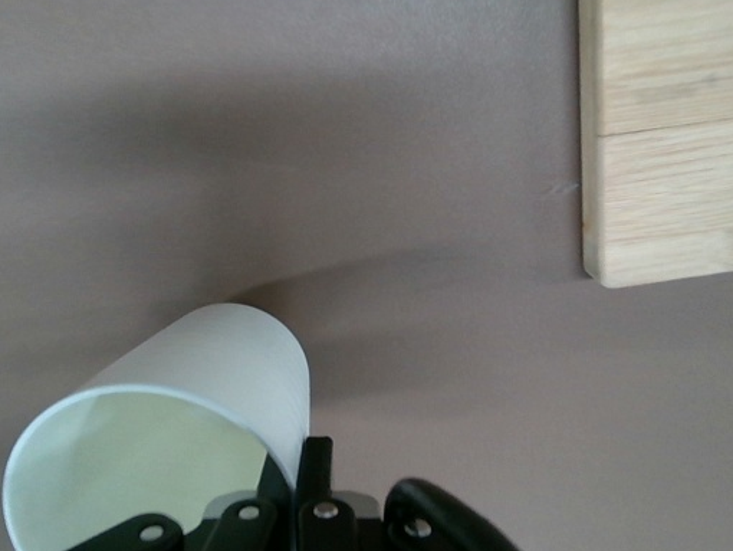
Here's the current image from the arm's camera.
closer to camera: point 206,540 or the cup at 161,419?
point 206,540
